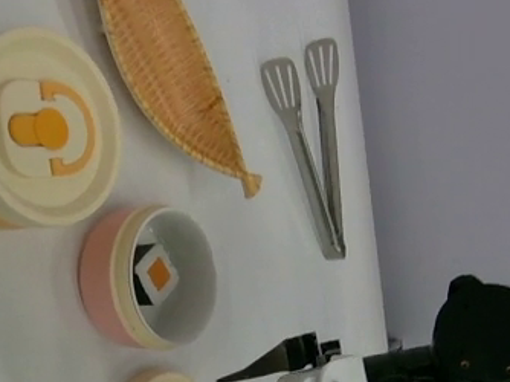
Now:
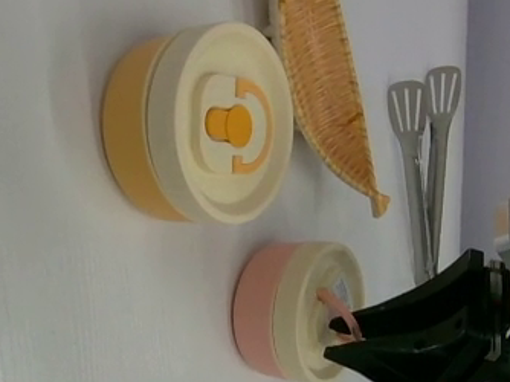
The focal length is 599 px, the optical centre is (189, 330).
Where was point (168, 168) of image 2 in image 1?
out of view
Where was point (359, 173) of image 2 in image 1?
[227, 156]
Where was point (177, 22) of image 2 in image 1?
out of view
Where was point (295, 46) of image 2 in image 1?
[138, 39]
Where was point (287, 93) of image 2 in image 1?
[107, 89]
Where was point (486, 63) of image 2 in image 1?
[372, 30]
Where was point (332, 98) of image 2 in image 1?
[188, 86]
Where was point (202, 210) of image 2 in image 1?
[21, 215]
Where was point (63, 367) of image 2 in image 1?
out of view
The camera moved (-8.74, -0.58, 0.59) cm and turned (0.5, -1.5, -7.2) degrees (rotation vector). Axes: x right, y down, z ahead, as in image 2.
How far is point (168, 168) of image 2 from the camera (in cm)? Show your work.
Match in image 1: out of view, so can't triangulate
Depth ≈ 33.1 cm
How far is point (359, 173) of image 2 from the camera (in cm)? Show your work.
Match in image 1: (227, 156)
Lens distortion: small
With the camera's turn undone = (227, 156) rotated by (-0.5, 1.5, 7.2) degrees = (264, 168)
Shift in x = 264 - 359 = -95 px
Pixels from centre = 264 - 189 = 75 px
Depth = (focal length × move right - pixels from centre × move ahead) / shift = (599 × (-8.74) - 75 × 0.59) / (-95) = (-5235.26 - 44.25) / (-95) = -5279.51 / (-95) = 55.6 cm
